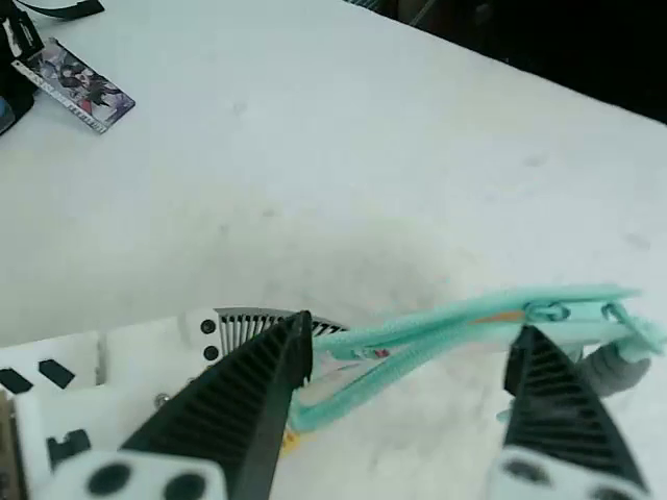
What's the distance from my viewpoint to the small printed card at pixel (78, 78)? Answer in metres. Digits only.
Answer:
0.461
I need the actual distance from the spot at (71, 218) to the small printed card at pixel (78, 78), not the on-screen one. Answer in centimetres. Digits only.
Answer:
15.0
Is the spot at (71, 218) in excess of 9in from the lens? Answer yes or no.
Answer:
yes
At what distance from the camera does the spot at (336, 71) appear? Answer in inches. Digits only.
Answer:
19.0
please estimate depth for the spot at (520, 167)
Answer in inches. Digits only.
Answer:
16.4
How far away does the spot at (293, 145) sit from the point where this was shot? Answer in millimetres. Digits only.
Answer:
438
